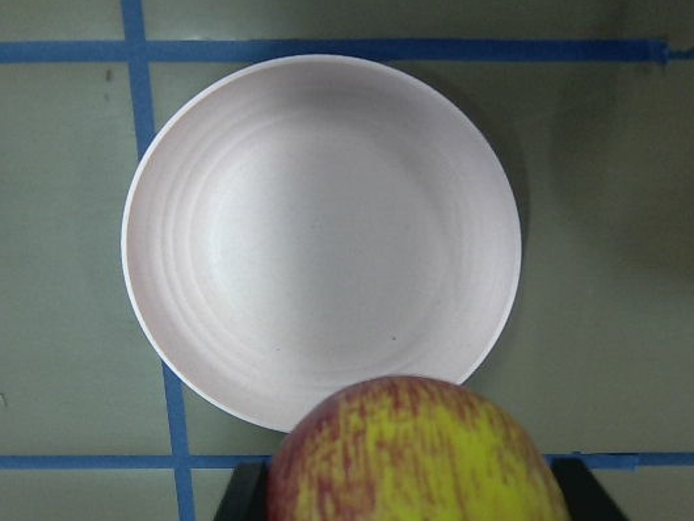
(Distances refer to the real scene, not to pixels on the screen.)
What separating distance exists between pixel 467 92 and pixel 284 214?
0.368 ft

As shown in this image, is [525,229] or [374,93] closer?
[374,93]

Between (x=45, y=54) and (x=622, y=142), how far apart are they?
29.1cm

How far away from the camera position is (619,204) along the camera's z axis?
318 mm

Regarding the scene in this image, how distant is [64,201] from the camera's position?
325 mm

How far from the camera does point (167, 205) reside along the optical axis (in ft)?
1.02

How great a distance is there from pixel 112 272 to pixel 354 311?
0.14 m

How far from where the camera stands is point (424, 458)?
118mm

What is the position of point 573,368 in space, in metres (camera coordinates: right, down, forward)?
(0.132, 0.063, 0.351)

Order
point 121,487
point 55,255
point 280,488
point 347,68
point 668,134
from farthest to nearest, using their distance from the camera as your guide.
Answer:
point 121,487 > point 55,255 > point 668,134 > point 347,68 > point 280,488

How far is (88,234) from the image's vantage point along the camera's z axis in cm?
33.0

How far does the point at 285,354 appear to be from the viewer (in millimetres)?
345

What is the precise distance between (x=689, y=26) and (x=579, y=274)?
0.13 m

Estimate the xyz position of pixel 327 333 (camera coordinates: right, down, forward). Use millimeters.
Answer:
(-11, 42, 342)

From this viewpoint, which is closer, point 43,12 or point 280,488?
point 280,488

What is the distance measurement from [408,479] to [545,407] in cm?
27.2

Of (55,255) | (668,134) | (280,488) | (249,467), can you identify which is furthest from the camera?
(55,255)

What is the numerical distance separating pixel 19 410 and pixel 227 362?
0.14m

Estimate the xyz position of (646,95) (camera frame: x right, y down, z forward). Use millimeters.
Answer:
(149, -83, 300)

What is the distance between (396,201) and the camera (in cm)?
31.7

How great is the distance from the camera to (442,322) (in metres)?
0.33

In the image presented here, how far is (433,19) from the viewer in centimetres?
29.1

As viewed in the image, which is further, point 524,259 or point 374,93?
point 524,259
